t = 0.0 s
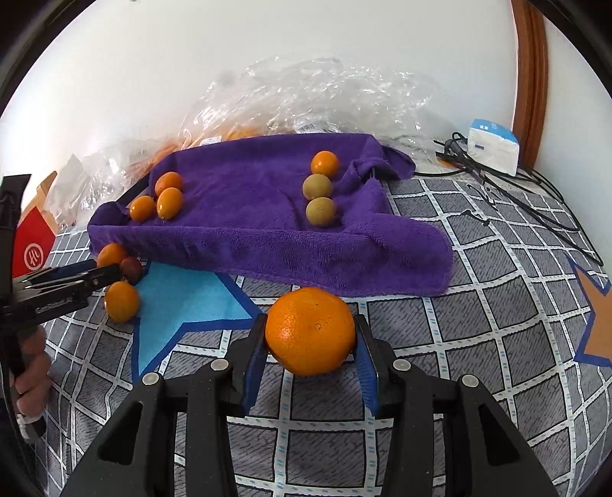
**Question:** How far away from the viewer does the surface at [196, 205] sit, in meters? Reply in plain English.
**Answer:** Along the camera's viewing axis, the surface at [196, 205] is 0.241 meters out.

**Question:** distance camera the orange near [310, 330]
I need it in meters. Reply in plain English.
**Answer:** Relative to the camera, the orange near [310, 330] sits at a depth of 0.091 meters.

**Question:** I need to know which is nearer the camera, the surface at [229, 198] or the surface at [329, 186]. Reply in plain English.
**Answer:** Looking at the surface at [229, 198] and the surface at [329, 186], the camera sits closer to the surface at [329, 186].

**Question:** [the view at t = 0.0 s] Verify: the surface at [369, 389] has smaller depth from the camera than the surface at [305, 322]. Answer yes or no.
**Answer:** Yes

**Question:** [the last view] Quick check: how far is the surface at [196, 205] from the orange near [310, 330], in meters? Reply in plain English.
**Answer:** distance from the surface at [196, 205] to the orange near [310, 330] is roughly 0.218 meters

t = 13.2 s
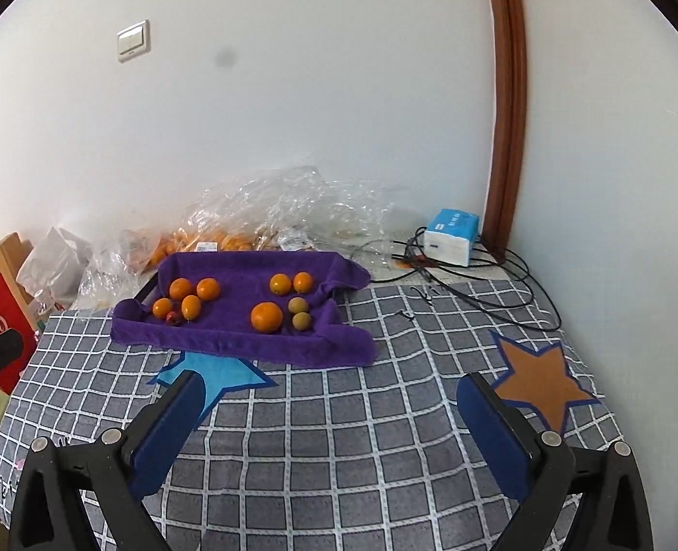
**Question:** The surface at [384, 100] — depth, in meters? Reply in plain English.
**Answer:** The estimated depth of the surface at [384, 100] from the camera is 0.522 meters.

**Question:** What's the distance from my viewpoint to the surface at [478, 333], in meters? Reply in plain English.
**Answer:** The surface at [478, 333] is at a depth of 0.376 meters.

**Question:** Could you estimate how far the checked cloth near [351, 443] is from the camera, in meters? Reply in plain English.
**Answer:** Relative to the camera, the checked cloth near [351, 443] sits at a depth of 0.259 meters.

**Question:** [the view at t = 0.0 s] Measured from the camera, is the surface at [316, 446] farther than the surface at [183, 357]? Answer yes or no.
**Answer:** No

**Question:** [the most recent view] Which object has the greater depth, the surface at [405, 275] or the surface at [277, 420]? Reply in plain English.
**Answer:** Of the pair the surface at [405, 275] and the surface at [277, 420], the one farther out is the surface at [405, 275].

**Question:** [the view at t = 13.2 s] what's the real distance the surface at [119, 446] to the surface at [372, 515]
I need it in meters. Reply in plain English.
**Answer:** The surface at [372, 515] lies at a distance from the surface at [119, 446] of about 0.230 meters.

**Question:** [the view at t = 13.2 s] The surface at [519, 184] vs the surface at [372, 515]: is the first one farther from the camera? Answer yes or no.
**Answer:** Yes

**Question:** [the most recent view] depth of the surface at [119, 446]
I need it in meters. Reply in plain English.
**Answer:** The distance from the camera to the surface at [119, 446] comes out to 0.057 meters.

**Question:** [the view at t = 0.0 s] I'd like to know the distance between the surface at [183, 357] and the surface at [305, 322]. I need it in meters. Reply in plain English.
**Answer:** A straight line from the surface at [183, 357] to the surface at [305, 322] would be 0.094 meters long.

